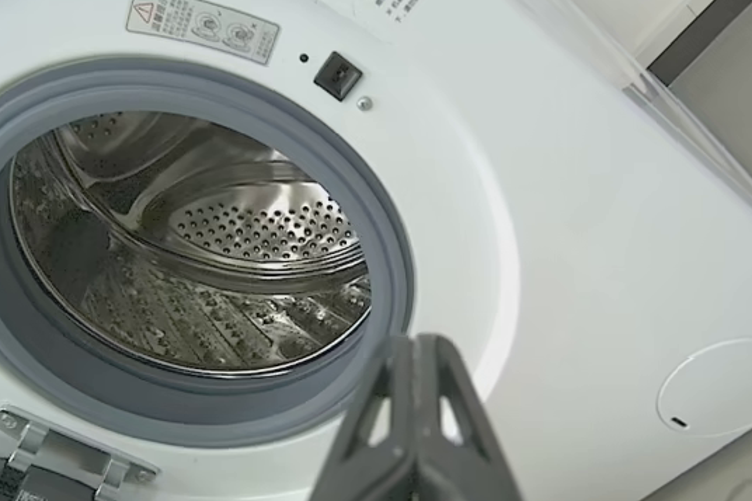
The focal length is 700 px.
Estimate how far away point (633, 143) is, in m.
0.428
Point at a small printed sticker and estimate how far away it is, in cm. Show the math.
Position in the image: (192, 20)
Edges: (131, 7), (274, 42)
Size in the image = √((274 - 131)² + (42 - 7)²) = 147 px
Physical size ≈ 8.1 cm
Depth = focal length · physical size / size in the image = 700 · 8.1 / 147 = 38.6 cm
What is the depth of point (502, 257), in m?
0.493
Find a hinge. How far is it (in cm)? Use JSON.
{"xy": [55, 452], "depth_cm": 60.7}
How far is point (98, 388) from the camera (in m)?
0.602
